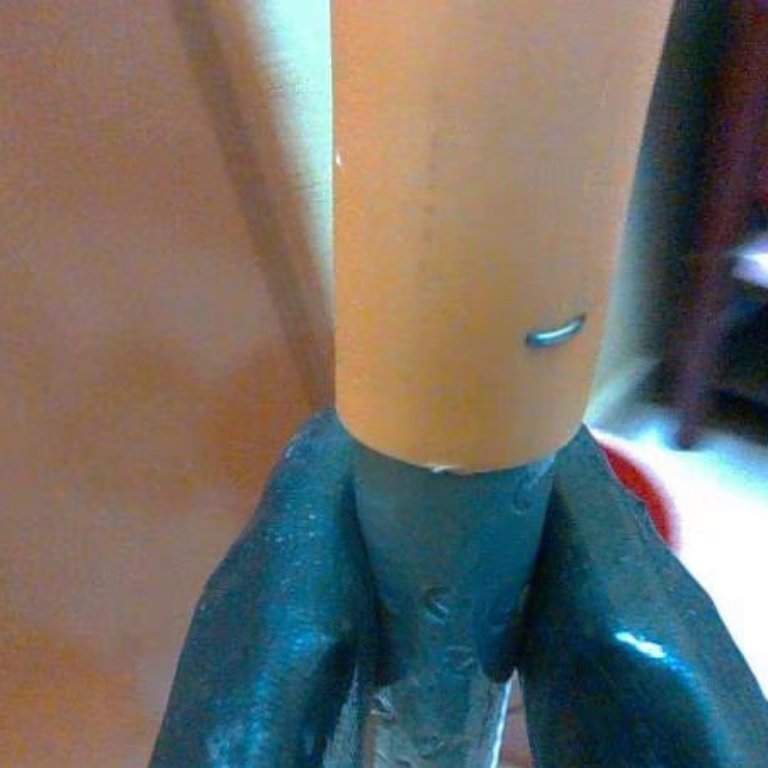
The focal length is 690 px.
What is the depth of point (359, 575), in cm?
6.7
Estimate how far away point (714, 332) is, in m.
0.87
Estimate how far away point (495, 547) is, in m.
0.07
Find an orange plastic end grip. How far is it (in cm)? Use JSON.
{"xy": [490, 118], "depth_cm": 5.1}
